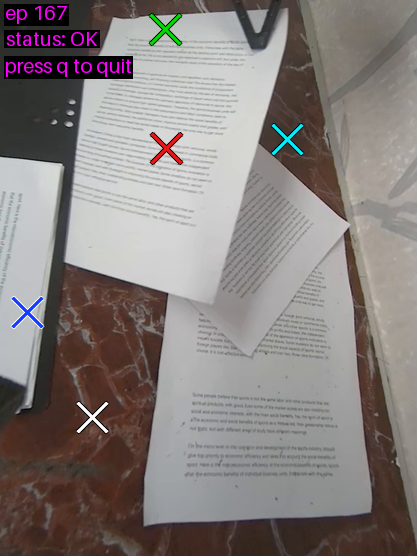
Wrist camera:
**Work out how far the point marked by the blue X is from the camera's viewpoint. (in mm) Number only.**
302

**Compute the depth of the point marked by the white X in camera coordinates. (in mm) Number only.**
311

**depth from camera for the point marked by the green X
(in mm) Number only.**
348

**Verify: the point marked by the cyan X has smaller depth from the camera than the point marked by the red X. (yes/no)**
No.

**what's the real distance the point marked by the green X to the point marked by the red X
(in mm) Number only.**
157

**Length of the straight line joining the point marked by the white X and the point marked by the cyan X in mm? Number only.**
387

